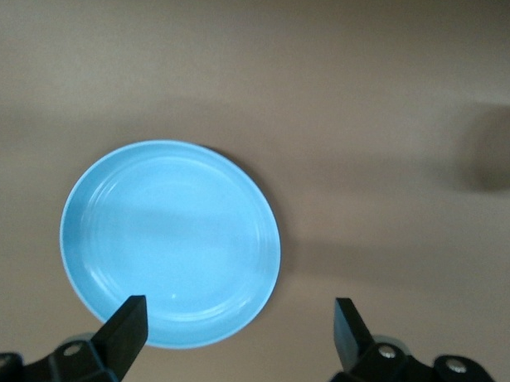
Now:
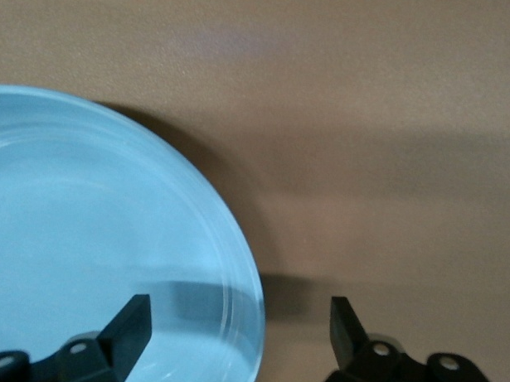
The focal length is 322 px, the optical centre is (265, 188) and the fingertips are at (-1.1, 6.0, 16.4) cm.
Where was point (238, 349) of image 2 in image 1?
[263, 277]
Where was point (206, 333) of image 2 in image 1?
[246, 268]
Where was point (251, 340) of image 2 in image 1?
[271, 271]
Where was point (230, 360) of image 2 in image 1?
[259, 283]
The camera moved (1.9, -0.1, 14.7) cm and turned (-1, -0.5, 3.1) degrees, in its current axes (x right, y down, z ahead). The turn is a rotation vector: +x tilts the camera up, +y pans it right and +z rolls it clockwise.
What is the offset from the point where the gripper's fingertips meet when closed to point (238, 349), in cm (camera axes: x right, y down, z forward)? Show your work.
Same point in image 1: (263, 277)
Lens distortion: small
Without the rotation = (263, 277) rotated by (1, 0.5, -3.1) degrees = (270, 271)
Shift in y = 271 - 349 = -78 px
Pixels from centre = 271 - 188 = 83 px
Depth = (focal length * move down - pixels from centre * move ahead) / shift = (322 * (-0.1) - 83 * 14.7) / (-78) = (-32.2 - 1220.1) / (-78) = -1252.3 / (-78) = 16.1 cm
Right of the camera = (x - centre x) * depth / focal length = (238 - 265) * 16.1 / 322 = -1.4 cm
Down from the camera = (y - centre y) * depth / focal length = (349 - 188) * 16.1 / 322 = 8.1 cm
From the fingertips = (right, down, depth) - fingertips = (-1.4, 8.1, 16.1) - (-1.1, 6.0, 16.4) = (-0.3, 2.1, -0.3) cm
Would the fingertips close on that exact spot? no
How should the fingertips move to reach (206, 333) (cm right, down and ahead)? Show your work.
Same point in image 1: (246, 268)
Lens distortion: small
Without the rotation = (246, 268) rotated by (1, 0.5, -3.1) degrees = (253, 263)
Shift in y = 263 - 333 = -70 px
Pixels from centre = 263 - 188 = 75 px
Depth = (focal length * move down - pixels from centre * move ahead) / shift = (322 * (-0.1) - 75 * 14.7) / (-70) = (-32.2 - 1102.5) / (-70) = -1134.7 / (-70) = 16.2 cm
Right of the camera = (x - centre x) * depth / focal length = (206 - 265) * 16.2 / 322 = -3.0 cm
Down from the camera = (y - centre y) * depth / focal length = (333 - 188) * 16.2 / 322 = 7.3 cm
From the fingertips = (right, down, depth) - fingertips = (-3.0, 7.3, 16.2) - (-1.1, 6.0, 16.4) = (-1.9, 1.3, -0.2) cm
Would the fingertips close on that exact spot? maybe
